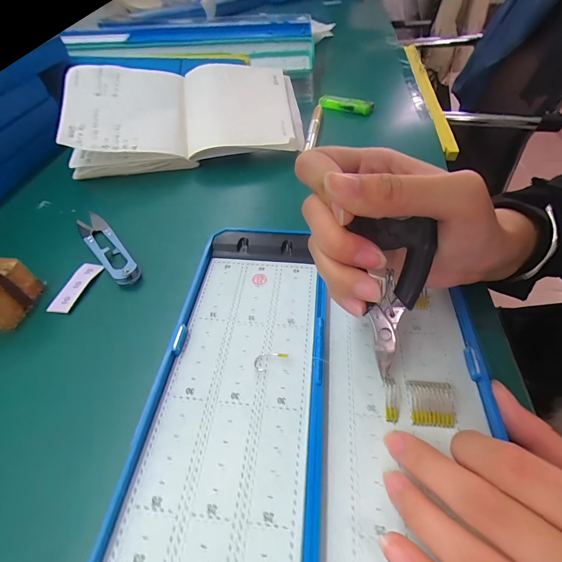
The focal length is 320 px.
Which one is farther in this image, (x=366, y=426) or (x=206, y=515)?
(x=366, y=426)

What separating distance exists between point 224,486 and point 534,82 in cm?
116.7

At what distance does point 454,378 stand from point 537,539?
83mm

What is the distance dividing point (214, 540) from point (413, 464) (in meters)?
0.091

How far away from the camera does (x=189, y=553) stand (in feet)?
0.430

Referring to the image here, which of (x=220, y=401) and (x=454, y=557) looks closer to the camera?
(x=454, y=557)

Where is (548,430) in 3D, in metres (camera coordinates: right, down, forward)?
(0.121, 0.067, 0.142)

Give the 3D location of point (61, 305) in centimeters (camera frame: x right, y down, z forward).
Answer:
(-15.5, 1.8, 22.2)

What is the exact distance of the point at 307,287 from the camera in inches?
8.70

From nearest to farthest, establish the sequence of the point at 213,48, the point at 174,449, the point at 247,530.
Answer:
the point at 247,530, the point at 174,449, the point at 213,48

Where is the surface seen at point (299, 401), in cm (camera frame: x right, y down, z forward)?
(1.0, 6.5, 17.0)

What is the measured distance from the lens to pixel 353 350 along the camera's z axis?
18.7 cm

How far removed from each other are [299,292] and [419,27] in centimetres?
148.8

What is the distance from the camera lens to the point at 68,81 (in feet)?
1.120

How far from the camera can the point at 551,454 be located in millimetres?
136

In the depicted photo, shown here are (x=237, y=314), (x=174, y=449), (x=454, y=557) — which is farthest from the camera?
(x=237, y=314)

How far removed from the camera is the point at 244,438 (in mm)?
159

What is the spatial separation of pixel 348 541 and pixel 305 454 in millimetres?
37

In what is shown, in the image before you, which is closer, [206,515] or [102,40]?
[206,515]

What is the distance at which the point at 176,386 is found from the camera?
177 millimetres

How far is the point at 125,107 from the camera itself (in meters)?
0.337

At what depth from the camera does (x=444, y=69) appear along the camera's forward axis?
4.372 feet

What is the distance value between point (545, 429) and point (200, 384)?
0.169m
